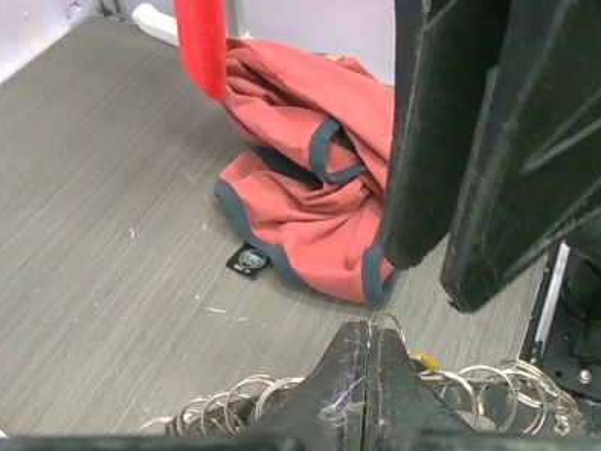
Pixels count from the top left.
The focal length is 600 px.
1. How far off is pixel (104, 75) from whoever took this picture? (Unit: cm) Digits only.
81.3
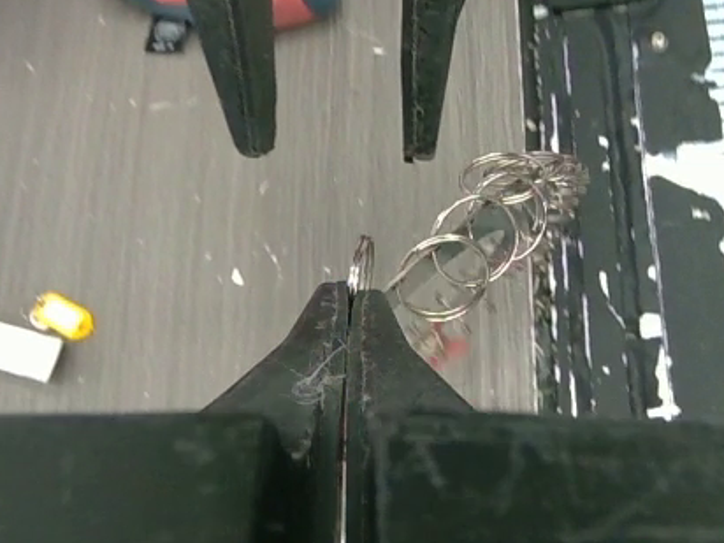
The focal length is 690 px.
2. How far off is pixel (301, 514) from whoever took this picture? (Unit: cm) Digits only.
5.3
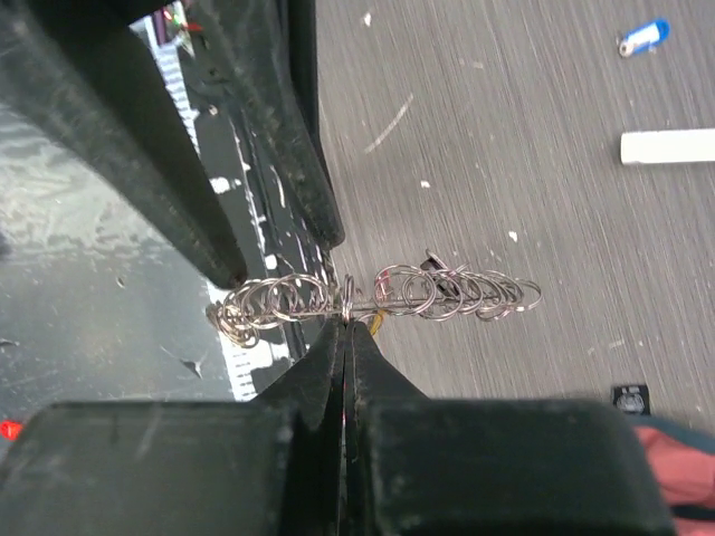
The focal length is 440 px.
3. How far off is pixel (594, 143) from whoever took this picture? (Unit: cm) Digits only.
45.3
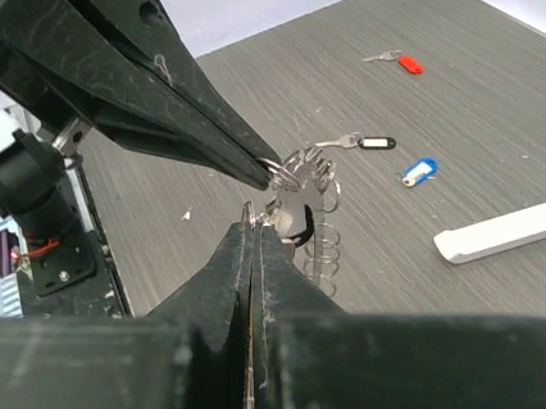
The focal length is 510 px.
4. How far off is pixel (435, 51) from whoever took this picture? (Unit: cm) Digits only.
76.6
